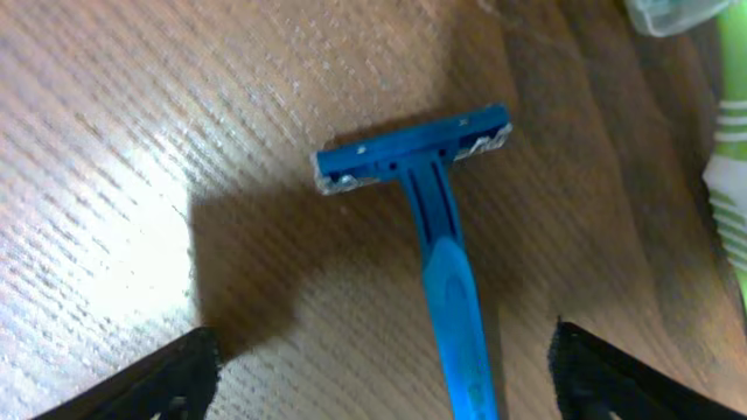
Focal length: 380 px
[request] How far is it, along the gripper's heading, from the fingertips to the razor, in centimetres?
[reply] 0.9 cm
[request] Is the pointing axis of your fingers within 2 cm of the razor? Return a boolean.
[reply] false
